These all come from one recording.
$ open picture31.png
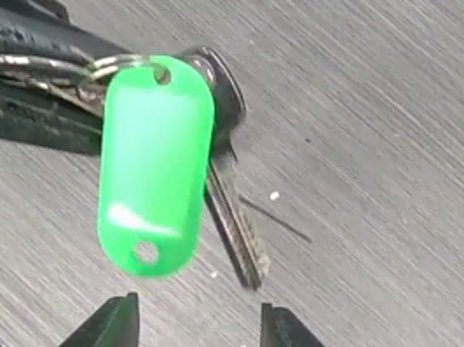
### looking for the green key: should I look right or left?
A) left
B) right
A

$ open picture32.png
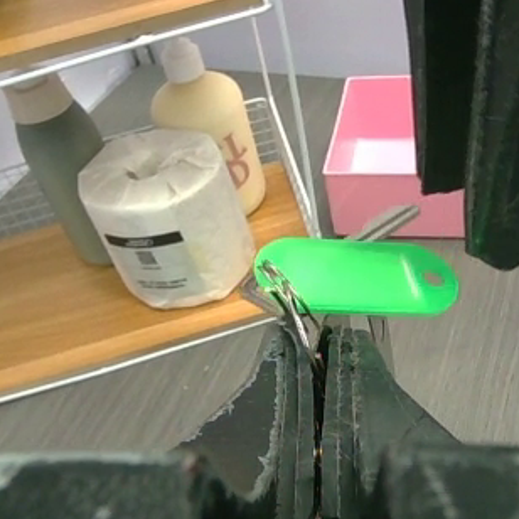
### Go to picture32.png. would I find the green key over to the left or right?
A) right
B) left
A

